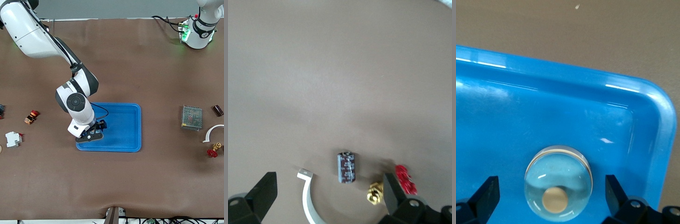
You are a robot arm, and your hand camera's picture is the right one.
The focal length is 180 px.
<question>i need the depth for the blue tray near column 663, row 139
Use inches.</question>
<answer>~5.7 in</answer>
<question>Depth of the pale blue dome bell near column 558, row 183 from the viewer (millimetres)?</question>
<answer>~140 mm</answer>
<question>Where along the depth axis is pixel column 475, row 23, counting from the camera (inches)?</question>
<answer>~6.9 in</answer>
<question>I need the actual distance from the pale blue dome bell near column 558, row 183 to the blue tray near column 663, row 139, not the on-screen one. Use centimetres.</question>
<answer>~9.0 cm</answer>
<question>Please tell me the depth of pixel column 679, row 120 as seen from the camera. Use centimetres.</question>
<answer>~17.3 cm</answer>
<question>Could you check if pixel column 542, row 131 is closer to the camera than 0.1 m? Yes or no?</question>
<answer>no</answer>
